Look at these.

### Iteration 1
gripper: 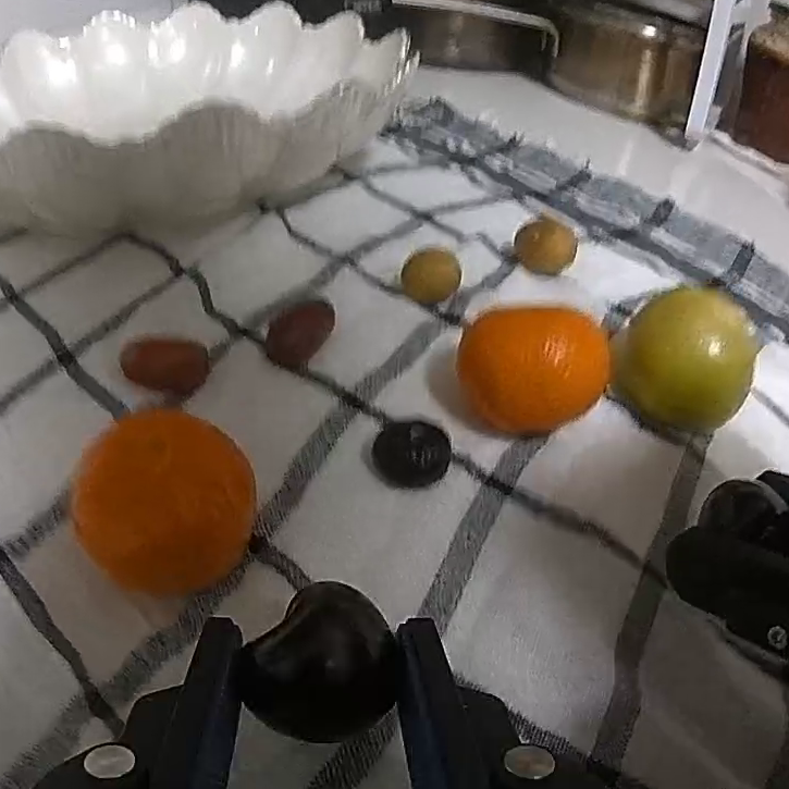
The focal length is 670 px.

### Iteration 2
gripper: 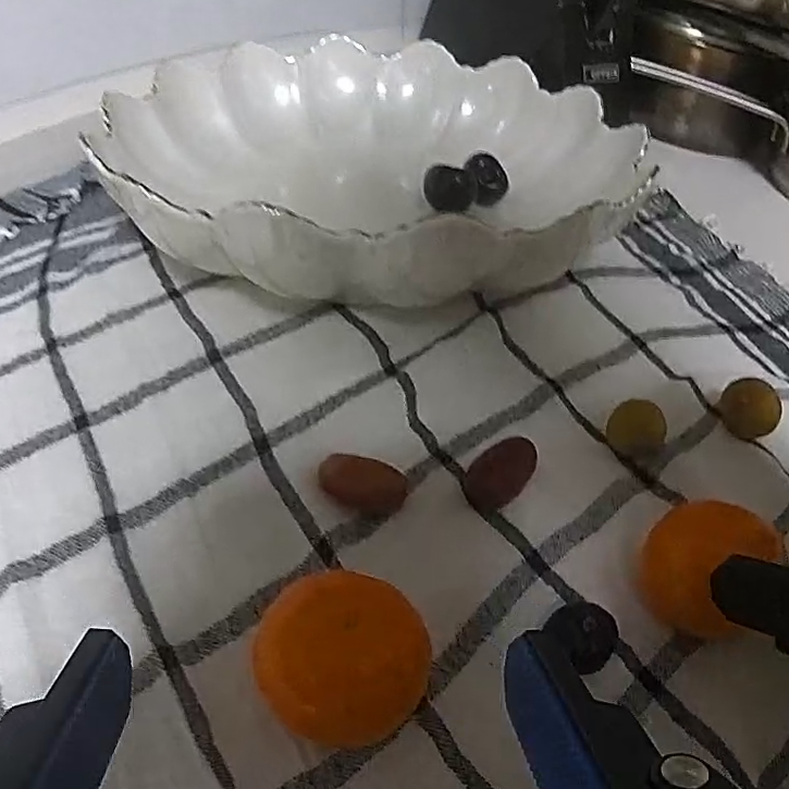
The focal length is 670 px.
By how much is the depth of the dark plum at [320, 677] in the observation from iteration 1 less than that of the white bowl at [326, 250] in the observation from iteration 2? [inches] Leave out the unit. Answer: 4.7
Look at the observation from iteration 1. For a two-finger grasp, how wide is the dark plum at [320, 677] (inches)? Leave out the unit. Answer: 1.1
